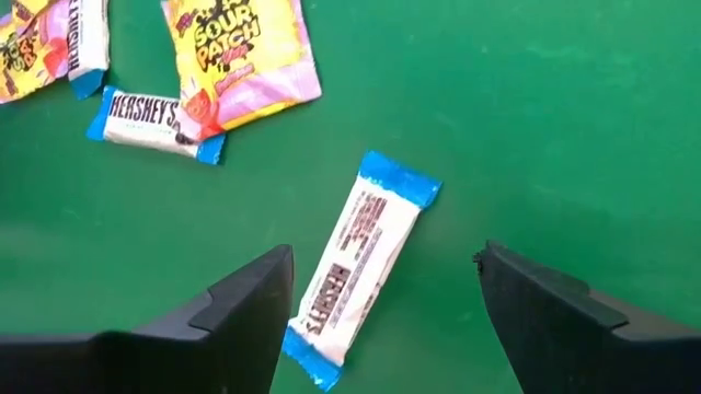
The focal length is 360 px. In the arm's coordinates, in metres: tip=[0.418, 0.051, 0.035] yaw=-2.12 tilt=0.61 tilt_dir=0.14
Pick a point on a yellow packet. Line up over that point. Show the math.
Yellow packet: at (33, 44)
Going straight down, the gripper lands at: (418, 250)
Gap right in the picture: about -0.254 m
Gap up in the picture: about 0.132 m
Picture right, in the arm's axes = (cos(yaw), sin(yaw)) = (cos(-2.12), sin(-2.12)) = (-0.522, -0.853)
Picture up, in the arm's axes = (-sin(yaw), cos(yaw)) = (0.853, -0.522)
Move = gap right * picture right + gap up * picture up = -0.254 * (-0.522, -0.853) + 0.132 * (0.853, -0.522) = (0.245, 0.148) m
Goal = tip + move = (0.418, 0.051) + (0.245, 0.148) = (0.663, 0.199) m
Distance to move = sqrt(0.245^2 + 0.148^2) = 0.286 m
Lined up to begin with (within 0.02 m)? 0.286 >= 0.02, so no
